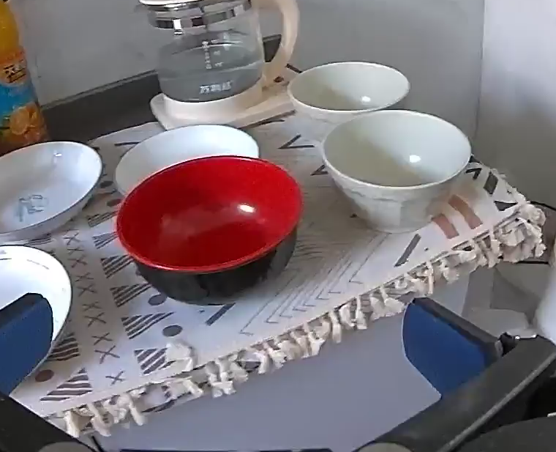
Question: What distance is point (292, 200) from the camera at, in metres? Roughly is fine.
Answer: 0.50

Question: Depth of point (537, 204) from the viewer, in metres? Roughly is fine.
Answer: 1.26

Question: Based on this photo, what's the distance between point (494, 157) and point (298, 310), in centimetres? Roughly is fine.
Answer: 106

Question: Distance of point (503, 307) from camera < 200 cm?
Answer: yes

